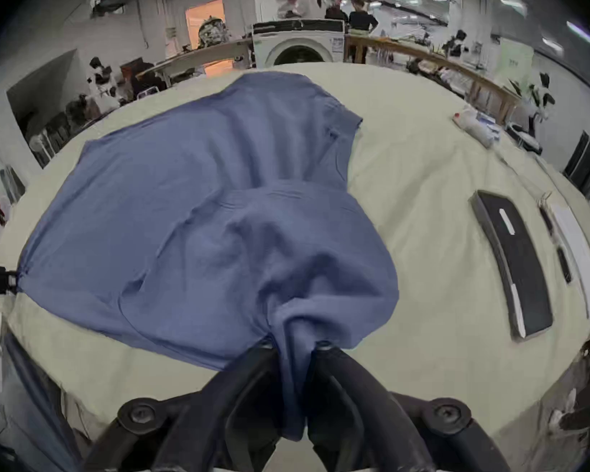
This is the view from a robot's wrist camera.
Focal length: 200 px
**Question:** If you measured straight from the point at x=428, y=112 to the point at x=436, y=384 with a ruler, what would you get in millimeters?
**Answer:** 473

**Question:** If you measured straight from the point at x=150, y=213 to the point at x=202, y=91 with a ruler, what would you get in millimeters?
**Answer:** 478

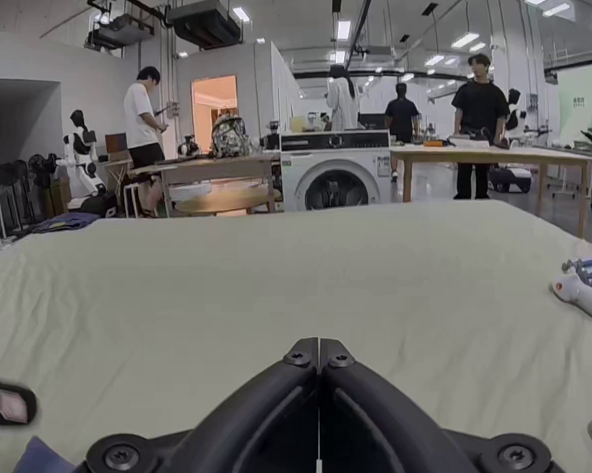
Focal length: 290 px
**Question:** If you measured straight from the point at x=363, y=323 to the point at x=131, y=13 with a ruler, what would you get in millimeters?
**Answer:** 6766

**Question:** If you measured straight from the point at x=480, y=251 to the point at x=532, y=38 with a ruler, what would you get in millimeters?
**Answer:** 7306

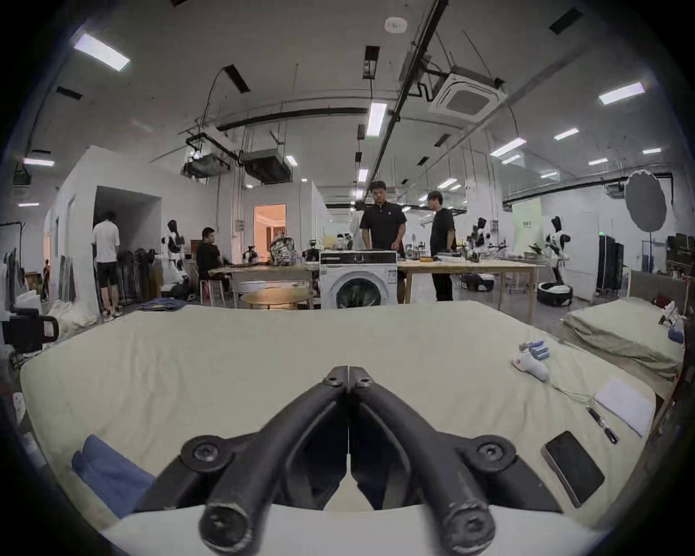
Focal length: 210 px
**Question:** If you measured straight from the point at x=358, y=310 to the point at x=425, y=235 with a ruler, what would you get in millimeters?
**Answer:** 7795

**Question:** If you measured straight from the point at x=379, y=216 to the point at x=254, y=357 with a ruler, what would you get in millimeters?
**Answer:** 2251

